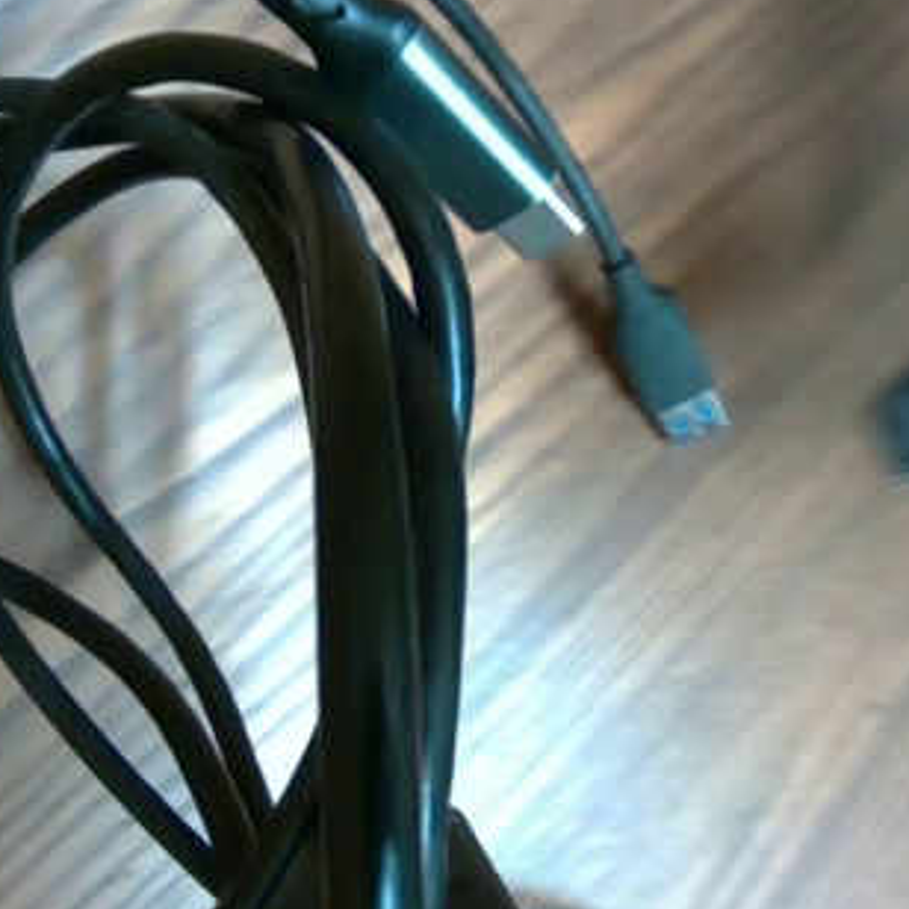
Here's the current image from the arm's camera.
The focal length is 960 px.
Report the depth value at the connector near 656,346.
19.4 centimetres or so.
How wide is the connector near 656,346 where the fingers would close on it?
I'd estimate 1.7 centimetres.
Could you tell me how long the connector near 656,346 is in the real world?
My estimate is 4.1 centimetres.
